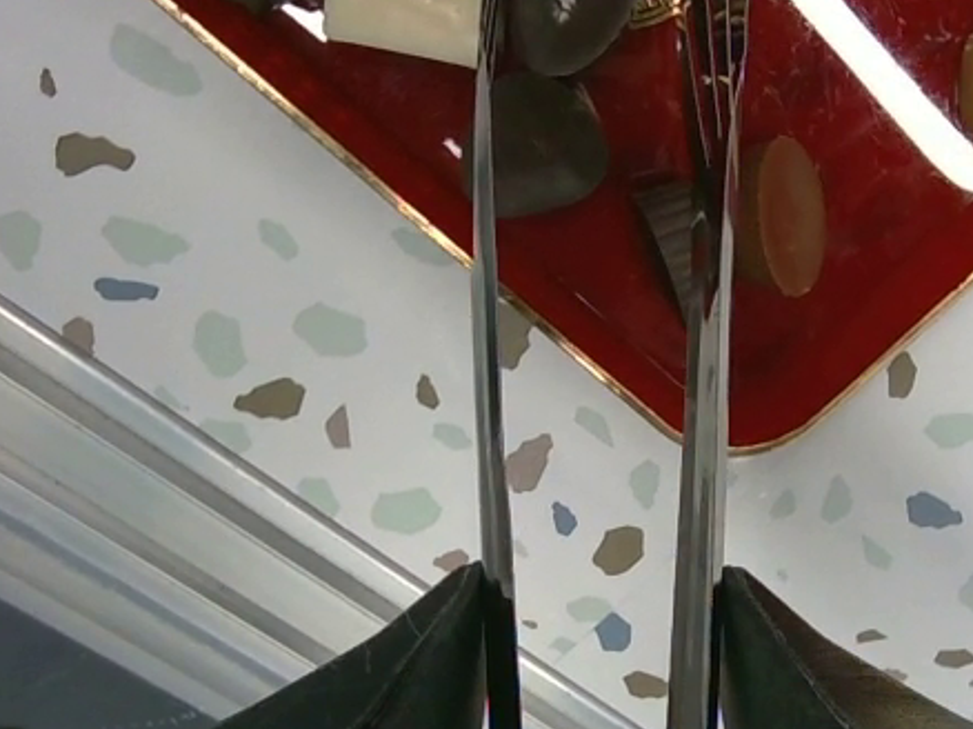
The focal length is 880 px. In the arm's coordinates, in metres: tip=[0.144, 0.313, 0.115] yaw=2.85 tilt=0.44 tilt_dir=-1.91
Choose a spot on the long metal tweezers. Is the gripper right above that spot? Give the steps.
Long metal tweezers: pixel (496, 630)
Going straight down, the gripper lands at: (597, 385)
Offset right in the picture ≈ -0.017 m
Offset up in the picture ≈ -0.002 m
Picture right, in the arm's axes = (cos(yaw), sin(yaw)) = (cos(2.85), sin(2.85)) = (-0.958, 0.287)
Picture up, in the arm's axes = (-sin(yaw), cos(yaw)) = (-0.287, -0.958)
Move = offset right × picture right + offset up × picture up = -0.017 × (-0.958, 0.287) + (-0.002) × (-0.287, -0.958) = (0.017, -0.003) m
Goal = tip + move = (0.144, 0.313) + (0.017, -0.003) = (0.161, 0.310) m
Length of the move = √(0.017² + (-0.003)²) = 0.017 m
Lined up (within 0.02 m)? 0.017 < 0.02, so yes
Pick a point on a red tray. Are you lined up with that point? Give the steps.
Red tray: pixel (931, 203)
Going straight down, the gripper lands at: (597, 385)
Offset right in the picture ≈ 0.086 m
Offset up in the picture ≈ 0.050 m
Picture right, in the arm's axes = (cos(yaw), sin(yaw)) = (cos(2.85), sin(2.85)) = (-0.958, 0.287)
Picture up, in the arm's axes = (-sin(yaw), cos(yaw)) = (-0.287, -0.958)
Move = offset right × picture right + offset up × picture up = 0.086 × (-0.958, 0.287) + 0.050 × (-0.287, -0.958) = (-0.097, -0.023) m
Goal = tip + move = (0.144, 0.313) + (-0.097, -0.023) = (0.047, 0.290) m
Length of the move = √((-0.097)² + (-0.023)²) = 0.100 m
Lined up (within 0.02 m)? 0.100 ≥ 0.02, so no
